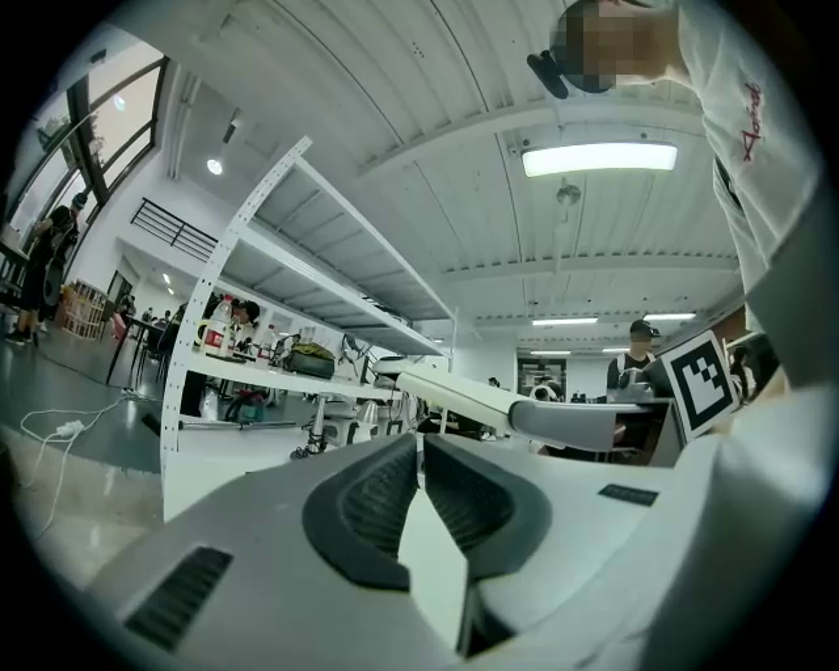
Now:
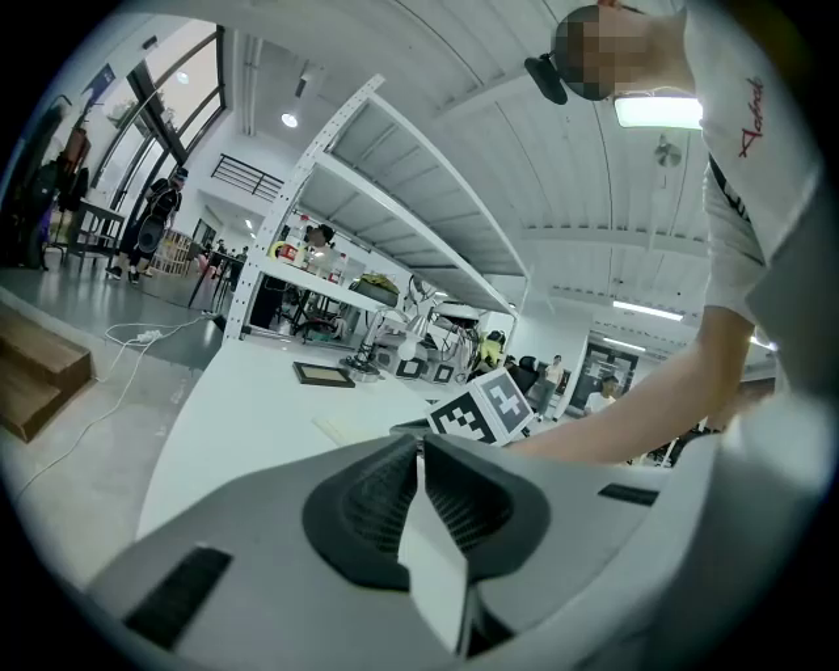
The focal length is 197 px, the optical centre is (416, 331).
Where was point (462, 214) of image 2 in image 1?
[387, 272]
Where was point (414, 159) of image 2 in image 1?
[339, 224]
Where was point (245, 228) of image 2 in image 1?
[162, 283]
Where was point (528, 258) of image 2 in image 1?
[451, 300]
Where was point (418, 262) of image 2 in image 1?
[349, 323]
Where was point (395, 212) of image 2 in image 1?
[321, 284]
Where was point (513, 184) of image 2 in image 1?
[430, 234]
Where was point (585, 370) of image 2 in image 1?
[521, 383]
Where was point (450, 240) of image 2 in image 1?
[378, 295]
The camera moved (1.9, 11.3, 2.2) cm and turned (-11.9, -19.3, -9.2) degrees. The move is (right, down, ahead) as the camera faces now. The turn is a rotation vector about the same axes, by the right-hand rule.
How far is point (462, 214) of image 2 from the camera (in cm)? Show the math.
Same point in image 1: (387, 272)
Lens distortion: too large to triangulate
Estimated depth ≈ 123.1 cm
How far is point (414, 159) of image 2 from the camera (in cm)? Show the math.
Same point in image 1: (339, 224)
Lens distortion: too large to triangulate
Estimated depth ≈ 86.3 cm
